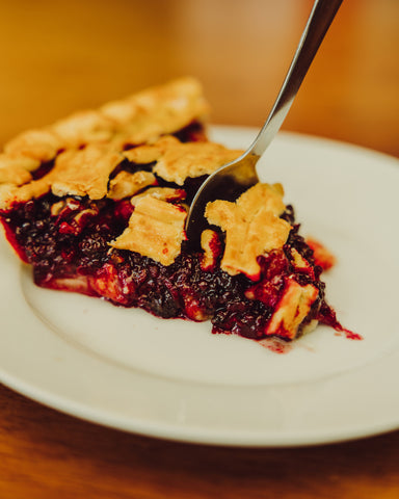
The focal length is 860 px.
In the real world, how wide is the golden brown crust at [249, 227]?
3.5 cm
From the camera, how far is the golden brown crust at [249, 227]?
35.5 cm
